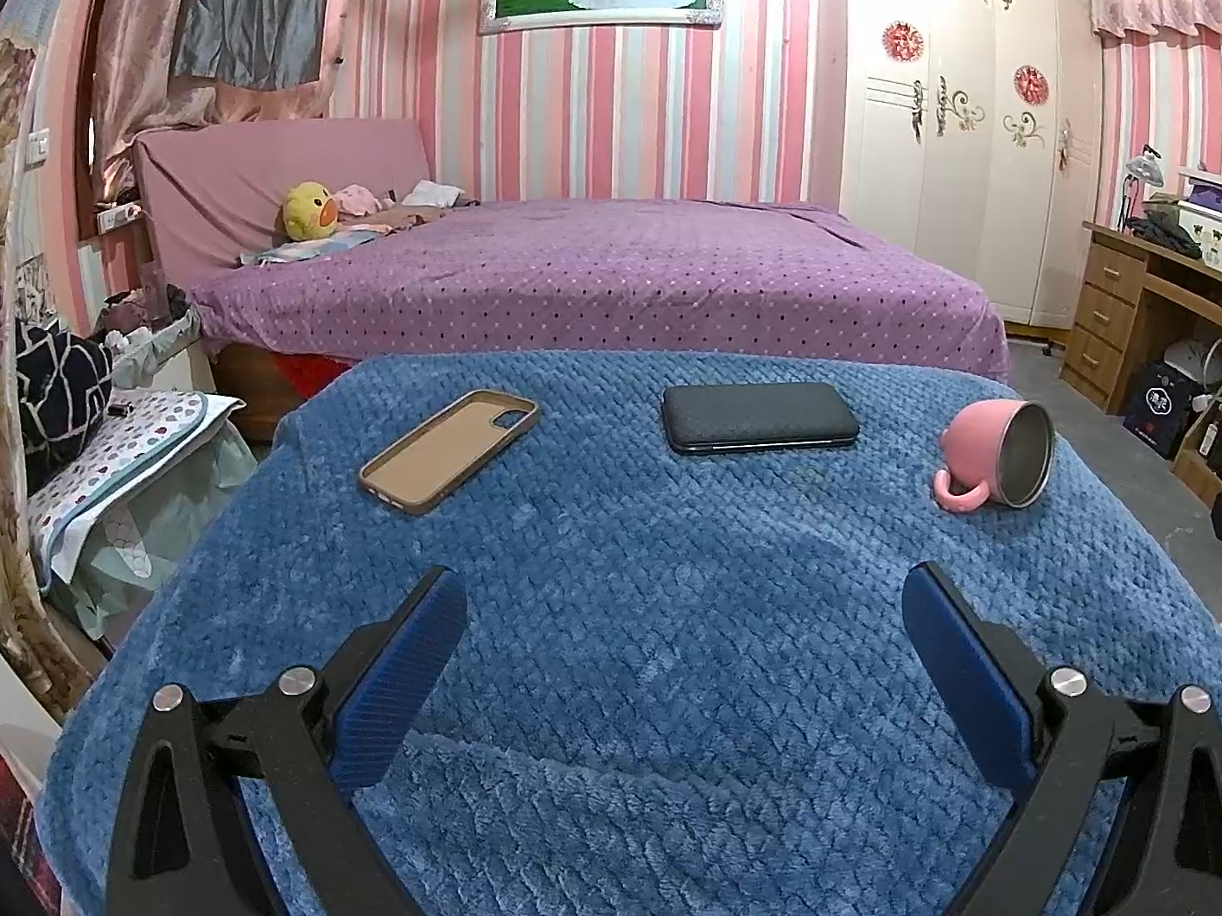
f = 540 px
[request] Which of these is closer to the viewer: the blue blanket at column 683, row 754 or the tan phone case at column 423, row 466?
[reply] the blue blanket
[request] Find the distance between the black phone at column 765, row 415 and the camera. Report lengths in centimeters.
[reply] 42.0 centimeters
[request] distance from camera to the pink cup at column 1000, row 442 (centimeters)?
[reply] 31.3 centimeters
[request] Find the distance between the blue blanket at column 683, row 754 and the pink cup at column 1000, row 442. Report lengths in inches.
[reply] 10.8 inches
